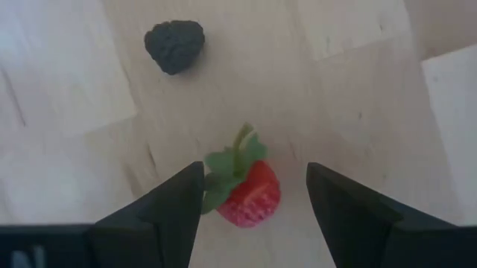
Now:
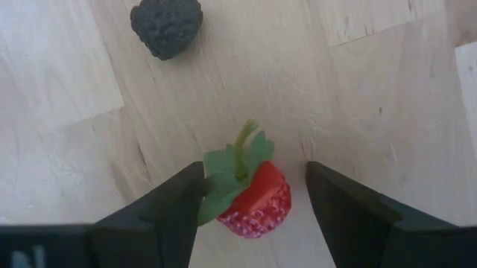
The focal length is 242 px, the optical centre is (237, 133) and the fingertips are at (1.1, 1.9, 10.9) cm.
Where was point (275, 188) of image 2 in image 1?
[266, 182]
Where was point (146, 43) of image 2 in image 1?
[157, 61]
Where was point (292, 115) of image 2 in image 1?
[283, 120]
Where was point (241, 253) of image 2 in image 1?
[236, 241]
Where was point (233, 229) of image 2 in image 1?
[229, 218]
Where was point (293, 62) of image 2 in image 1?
[283, 74]
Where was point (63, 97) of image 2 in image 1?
[86, 108]
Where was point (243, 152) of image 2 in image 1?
[240, 151]
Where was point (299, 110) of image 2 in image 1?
[288, 115]
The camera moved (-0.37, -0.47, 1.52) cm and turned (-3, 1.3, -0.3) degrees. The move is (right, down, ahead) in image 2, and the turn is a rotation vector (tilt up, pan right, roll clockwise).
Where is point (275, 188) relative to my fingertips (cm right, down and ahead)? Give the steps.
Same point in image 1: (266, 182)
Lens distortion: small
Without the rotation = (266, 182) rotated by (3, -1.3, 0.3) degrees = (260, 169)
Parallax in y = 169 - 188 = -19 px
Pixels from centre = 169 - 133 = 36 px
Depth = (focal length * move down - pixels from centre * move ahead) / parallax = (242 * (-0.47) - 36 * 1.52) / (-19) = (-113.74 - 54.72) / (-19) = -168.46 / (-19) = 8.9 cm
Right of the camera = (x - centre x) * depth / focal length = (275 - 237) * 8.9 / 242 = 1.4 cm
Down from the camera = (y - centre y) * depth / focal length = (188 - 133) * 8.9 / 242 = 2.0 cm
Offset = (right, down, depth) - fingertips = (1.4, 2.0, 8.9) - (1.1, 1.9, 10.9) = (0.3, 0.1, -2.0) cm
Would closing now pinch that exact spot? yes
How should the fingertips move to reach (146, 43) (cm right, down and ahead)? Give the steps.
Same point in image 1: (157, 61)
Lens distortion: small
Without the rotation = (157, 61) rotated by (3, -1.3, 0.3) degrees = (150, 46)
Parallax in x = 150 - 146 = 4 px, too small to triangulate
Estimated depth ≈ 9.2 cm
Right of the camera = (x - centre x) * depth / focal length = (146 - 237) * 9.2 / 242 = -3.5 cm
Down from the camera = (y - centre y) * depth / focal length = (43 - 133) * 9.2 / 242 = -3.4 cm
Offset = (right, down, depth) - fingertips = (-3.5, -3.4, 9.2) - (1.1, 1.9, 10.9) = (-4.6, -5.3, -1.7) cm
Would closing now pinch that exact spot? no
